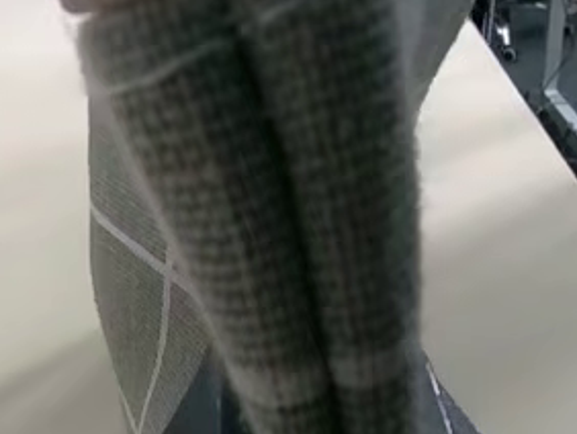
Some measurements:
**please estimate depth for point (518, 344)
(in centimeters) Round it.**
It's roughly 22 centimeters from the lens.

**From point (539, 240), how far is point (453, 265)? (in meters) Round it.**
I get 0.03 meters.

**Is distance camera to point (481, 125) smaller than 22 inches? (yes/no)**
yes

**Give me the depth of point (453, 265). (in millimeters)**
256 millimeters from the camera.

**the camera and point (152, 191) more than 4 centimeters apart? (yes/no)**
yes

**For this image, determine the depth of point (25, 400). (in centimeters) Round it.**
It's 21 centimeters away.

